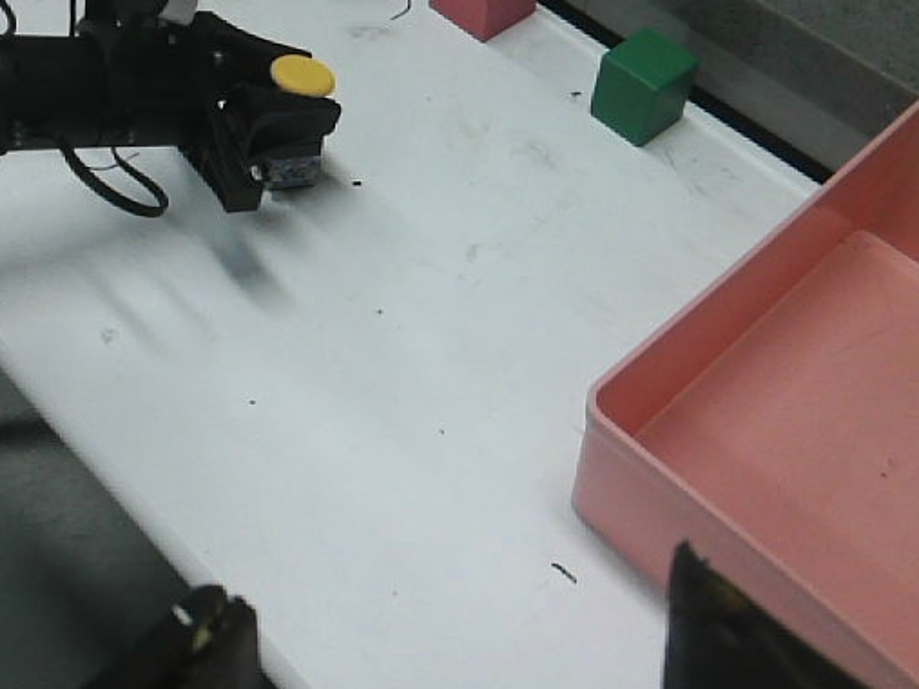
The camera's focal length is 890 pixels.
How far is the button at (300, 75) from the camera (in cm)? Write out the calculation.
Real size ≈ 3.7 cm
Edge pixels: (270, 69), (334, 82)
Size in pixels = √((334 − 270)² + (82 − 69)²) = 65 px
Depth = focal length × real size ÷ size in pixels = 890 × 3.7 ÷ 65 = 50.7 cm
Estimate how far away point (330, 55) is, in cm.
65.5
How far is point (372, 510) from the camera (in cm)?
46.3
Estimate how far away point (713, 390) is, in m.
0.511
